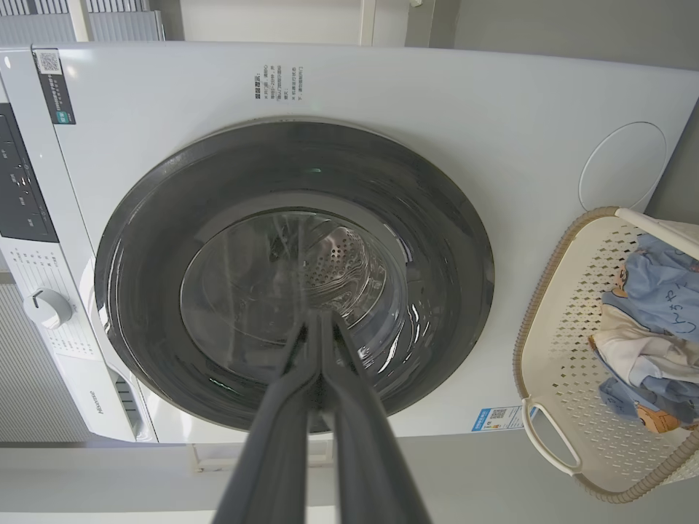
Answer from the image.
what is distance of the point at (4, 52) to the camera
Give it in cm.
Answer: Maybe 29.0 cm.
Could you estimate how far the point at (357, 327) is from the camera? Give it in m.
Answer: Depth: 0.538 m.
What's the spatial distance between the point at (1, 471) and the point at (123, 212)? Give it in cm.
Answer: I get 275.8 cm.
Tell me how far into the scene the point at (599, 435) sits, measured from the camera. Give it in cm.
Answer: 46.3 cm, roughly.
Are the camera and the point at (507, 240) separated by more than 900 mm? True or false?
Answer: false
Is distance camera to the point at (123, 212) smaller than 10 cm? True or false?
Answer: false
